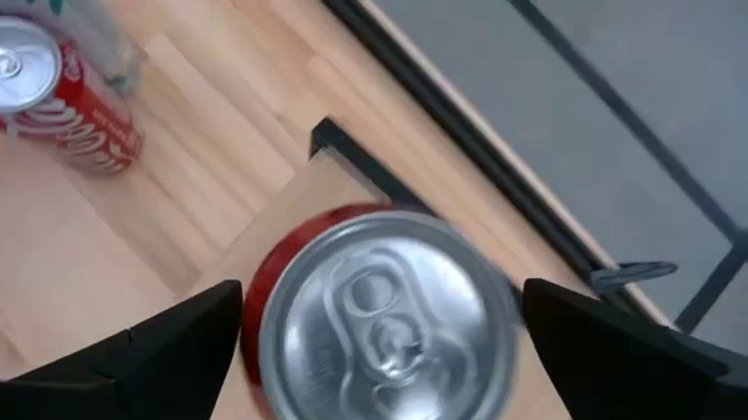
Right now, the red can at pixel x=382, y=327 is 13 millimeters from the gripper tips.
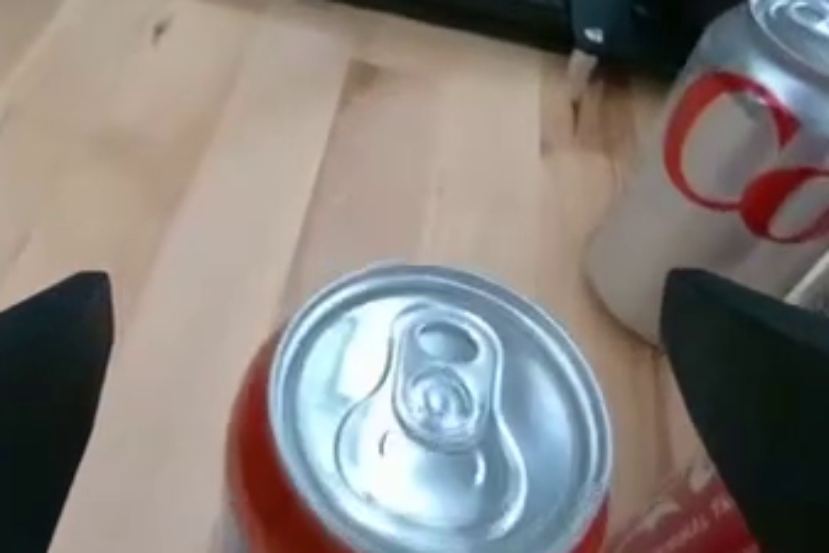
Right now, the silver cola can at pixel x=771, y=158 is 159 millimeters from the gripper tips.
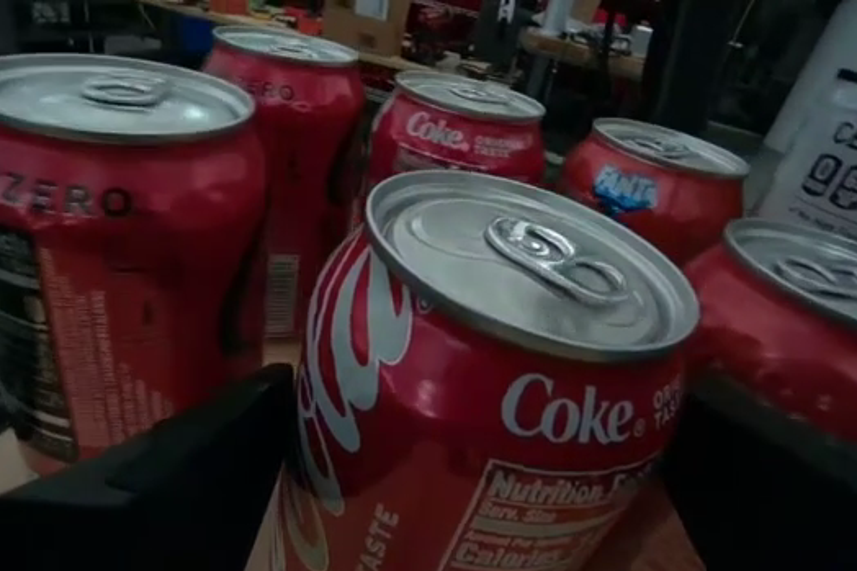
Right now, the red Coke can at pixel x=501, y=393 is 40 millimeters from the gripper tips.
